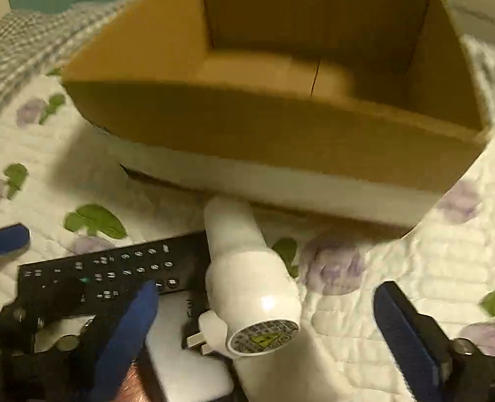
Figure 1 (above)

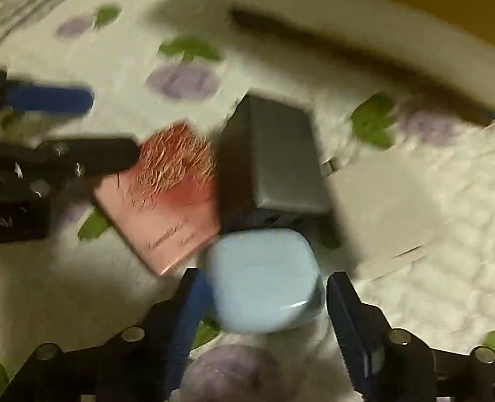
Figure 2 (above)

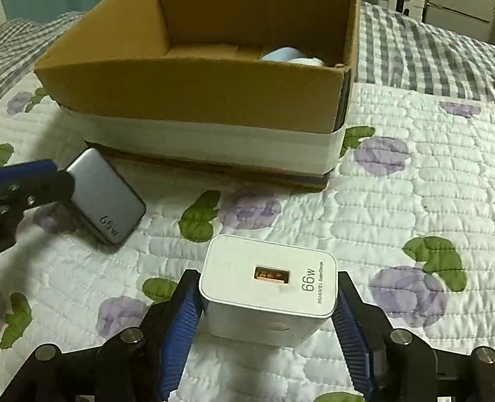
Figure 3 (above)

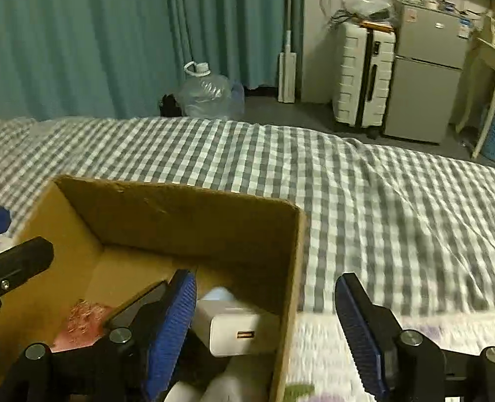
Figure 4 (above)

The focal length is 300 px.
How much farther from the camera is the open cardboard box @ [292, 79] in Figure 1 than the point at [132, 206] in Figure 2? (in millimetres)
126

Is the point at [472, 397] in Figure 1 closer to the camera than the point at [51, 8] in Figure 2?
Yes.

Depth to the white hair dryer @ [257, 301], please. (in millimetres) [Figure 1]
123

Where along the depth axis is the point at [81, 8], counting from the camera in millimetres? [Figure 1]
507

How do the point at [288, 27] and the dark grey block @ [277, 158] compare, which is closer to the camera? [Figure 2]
dark grey block @ [277, 158]

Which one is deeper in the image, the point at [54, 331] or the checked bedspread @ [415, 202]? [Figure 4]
checked bedspread @ [415, 202]

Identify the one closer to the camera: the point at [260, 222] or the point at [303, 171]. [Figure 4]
point at [260, 222]

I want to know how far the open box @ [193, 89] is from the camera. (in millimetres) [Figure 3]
156

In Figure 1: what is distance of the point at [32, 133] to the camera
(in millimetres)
250

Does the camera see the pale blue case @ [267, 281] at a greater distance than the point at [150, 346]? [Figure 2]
Yes.

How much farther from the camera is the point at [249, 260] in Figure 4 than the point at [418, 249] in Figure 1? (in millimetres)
96

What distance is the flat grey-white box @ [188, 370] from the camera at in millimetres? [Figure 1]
136

